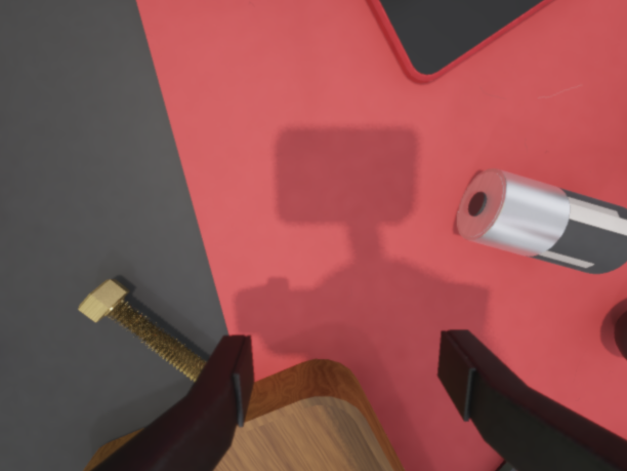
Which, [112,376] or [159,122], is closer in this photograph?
[159,122]

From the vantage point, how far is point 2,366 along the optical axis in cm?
17.9

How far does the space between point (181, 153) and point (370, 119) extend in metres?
0.090

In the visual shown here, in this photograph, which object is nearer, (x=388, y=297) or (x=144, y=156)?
(x=144, y=156)

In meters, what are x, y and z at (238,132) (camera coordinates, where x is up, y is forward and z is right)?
(0.048, 0.144, -0.035)

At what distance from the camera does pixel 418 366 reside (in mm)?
181

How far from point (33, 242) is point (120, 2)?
123 mm

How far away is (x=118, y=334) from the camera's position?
0.570 ft

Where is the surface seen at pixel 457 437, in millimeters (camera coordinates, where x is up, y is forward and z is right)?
(-126, 196, 90)

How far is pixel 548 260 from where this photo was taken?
0.452ft

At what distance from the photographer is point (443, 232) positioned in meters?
0.159

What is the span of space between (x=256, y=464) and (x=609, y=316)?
22.4cm

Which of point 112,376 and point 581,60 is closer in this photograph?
point 581,60

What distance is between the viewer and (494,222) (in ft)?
0.410

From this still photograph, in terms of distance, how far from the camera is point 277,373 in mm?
180

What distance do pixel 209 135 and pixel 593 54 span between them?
17.6 centimetres

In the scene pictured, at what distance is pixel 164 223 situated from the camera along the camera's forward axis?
0.157m
